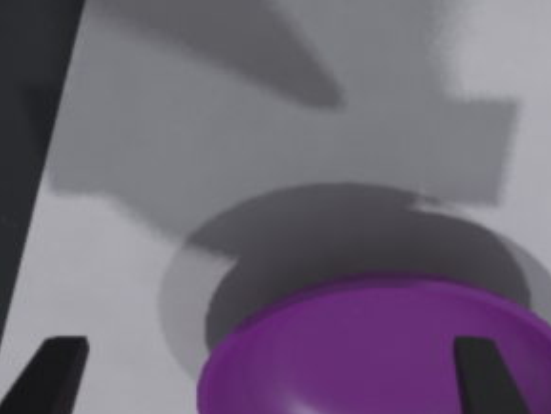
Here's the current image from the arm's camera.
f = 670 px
The direct distance between the bowl at column 376, row 388 and pixel column 286, row 201 works out to 3 inches.
In camera coordinates, the bowl at column 376, row 388 has a depth of 9 inches.
distance from pixel column 265, row 10 to pixel column 530, row 10 is roughly 2 inches
The distance from pixel column 229, row 399 to pixel column 382, row 306 is 2 inches.
